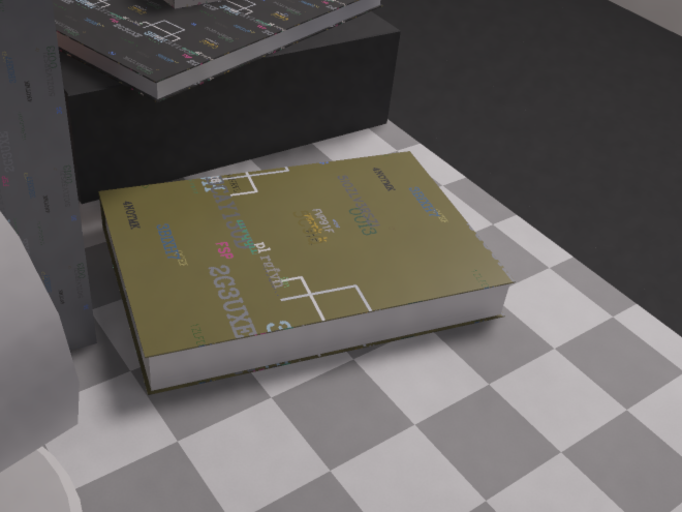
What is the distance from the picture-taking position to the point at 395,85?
2.183 metres

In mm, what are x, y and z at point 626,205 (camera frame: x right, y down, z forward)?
(650, -115, 1835)

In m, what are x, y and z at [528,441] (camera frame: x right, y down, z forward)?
(0.091, 0.090, 0.393)

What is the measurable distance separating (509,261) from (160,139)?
23.1 cm

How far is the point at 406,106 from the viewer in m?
2.099

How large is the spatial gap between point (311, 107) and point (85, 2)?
0.161 m

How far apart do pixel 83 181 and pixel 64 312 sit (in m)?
0.127

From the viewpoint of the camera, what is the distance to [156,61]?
0.469m

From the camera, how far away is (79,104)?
464 millimetres

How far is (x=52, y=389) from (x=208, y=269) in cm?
20.4

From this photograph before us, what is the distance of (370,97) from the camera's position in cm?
59.2

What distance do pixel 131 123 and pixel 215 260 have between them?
4.55 inches

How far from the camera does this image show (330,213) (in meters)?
0.477

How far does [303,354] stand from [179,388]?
0.212ft

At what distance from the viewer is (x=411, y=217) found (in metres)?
0.481

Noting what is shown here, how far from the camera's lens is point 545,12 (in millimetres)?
2697

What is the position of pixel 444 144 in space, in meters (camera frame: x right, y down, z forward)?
(0.253, -0.271, 1.967)

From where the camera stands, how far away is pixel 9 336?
0.212 m
